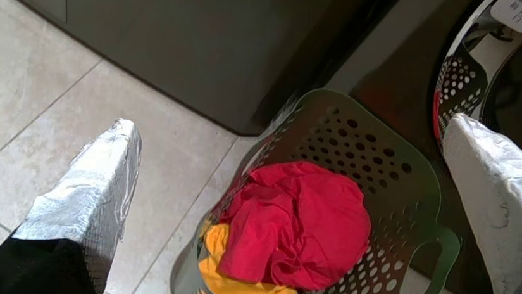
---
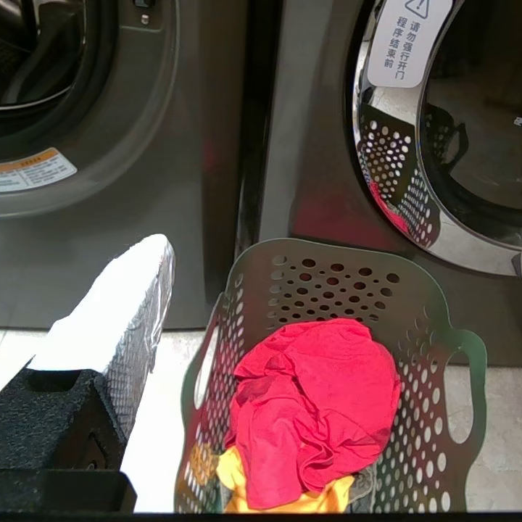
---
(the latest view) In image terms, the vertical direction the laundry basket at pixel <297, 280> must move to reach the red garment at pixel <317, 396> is down.
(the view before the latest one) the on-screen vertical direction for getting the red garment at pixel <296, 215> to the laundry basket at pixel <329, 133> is up
